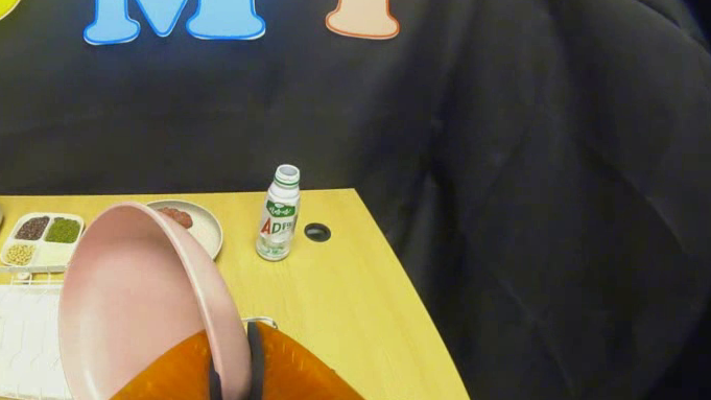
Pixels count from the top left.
Operator: camera to the wooden table near (357, 325) distance pls
Answer in a sentence.
Robot: It's about 20.1 inches away.
Operator: Is the pink plate near (131, 304) nearer than 3 inches to the camera or not? Return a boolean.
Robot: False
Operator: From this vantage point, how far off is the surface at (103, 94)? Tell me briefly.
Robot: Roughly 18.5 inches.
Operator: Using depth, how far is the small bottle near (280, 214) from the wooden table near (357, 325)? Tell me briefly.
Robot: Roughly 9.2 inches.
Operator: So how far away from us is the small bottle near (280, 214) in this picture? Tell me briefly.
Robot: Roughly 19.7 inches from the viewpoint.
